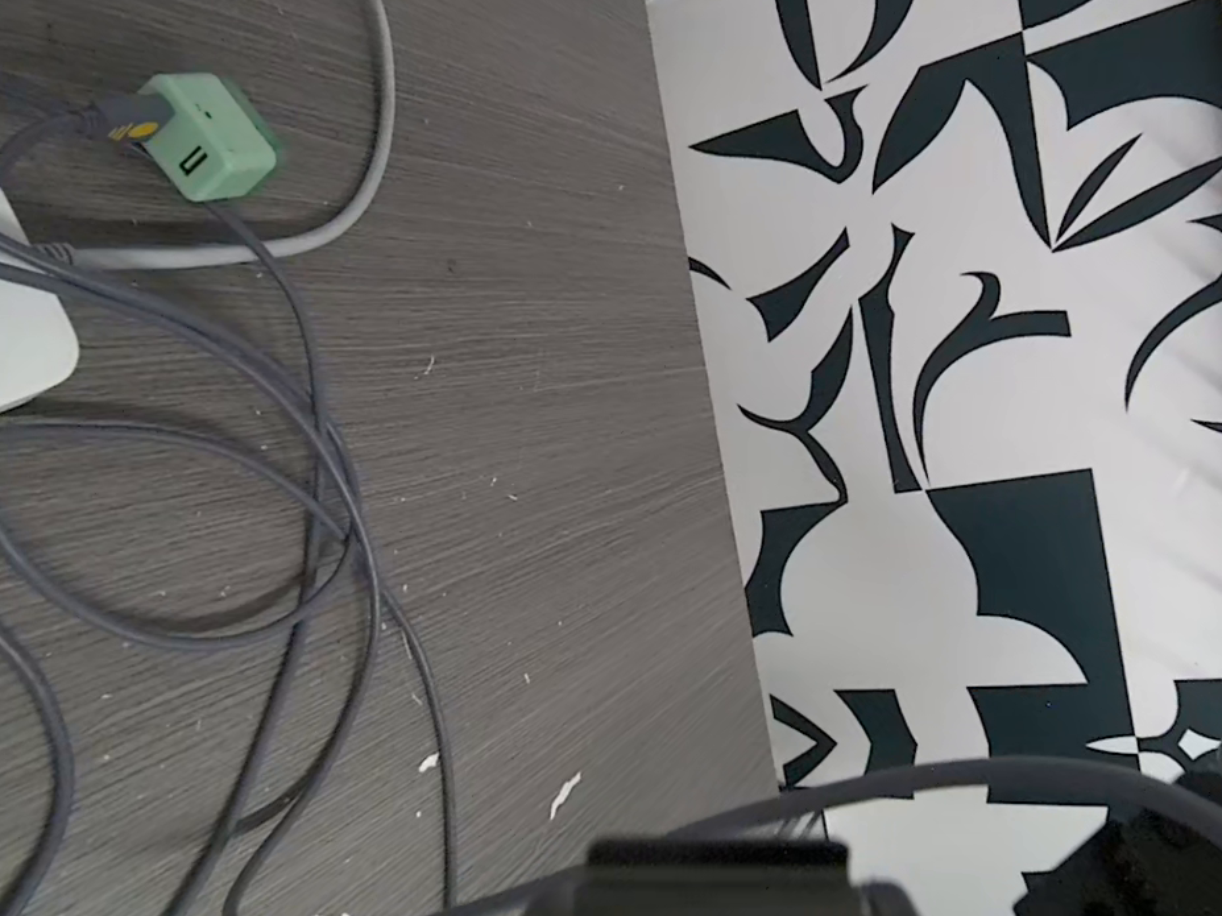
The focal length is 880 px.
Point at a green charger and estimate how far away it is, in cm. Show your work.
Pixel: (216, 152)
Opposite edges: (161, 169), (246, 99)
Apparent size = √((246 - 161)² + (169 - 99)²) = 110 px
Physical size ≈ 4.4 cm
Depth = focal length × physical size / apparent size = 880 × 4.4 / 110 = 35.2 cm
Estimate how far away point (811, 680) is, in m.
0.850
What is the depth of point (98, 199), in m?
0.335
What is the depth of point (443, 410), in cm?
48.5
